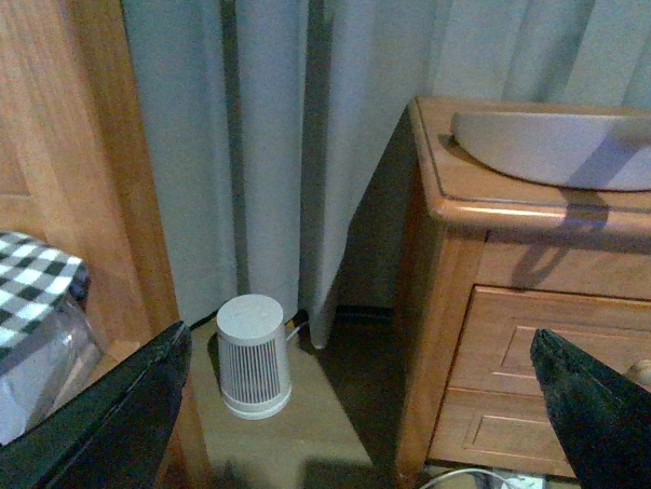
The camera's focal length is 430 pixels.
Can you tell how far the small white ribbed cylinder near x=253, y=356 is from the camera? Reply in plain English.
About 27.6 in from the camera.
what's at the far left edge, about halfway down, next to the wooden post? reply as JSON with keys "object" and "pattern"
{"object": "fabric item, maybe a cushion or cloth", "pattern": "checked, dark and white"}
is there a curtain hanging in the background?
Yes, there is
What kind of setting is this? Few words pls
indoor room with wooden furniture
